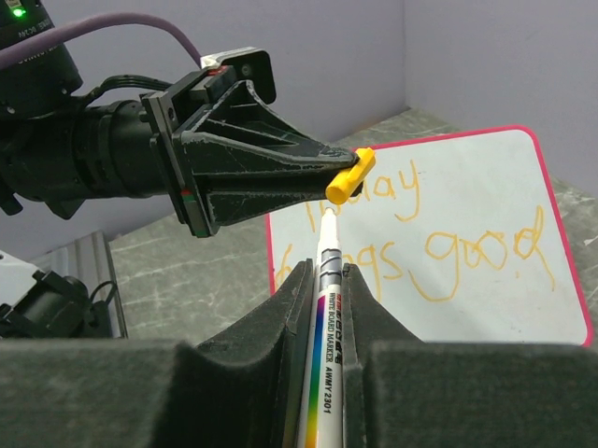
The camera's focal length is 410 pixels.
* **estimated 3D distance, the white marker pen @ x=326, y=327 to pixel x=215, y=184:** 12.8 cm
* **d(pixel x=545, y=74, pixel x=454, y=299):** 40.5 cm
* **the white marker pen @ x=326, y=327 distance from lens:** 10.7 cm
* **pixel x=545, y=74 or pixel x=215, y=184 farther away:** pixel x=545, y=74
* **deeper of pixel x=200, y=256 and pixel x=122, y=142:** pixel x=200, y=256
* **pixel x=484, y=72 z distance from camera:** 69.3 cm
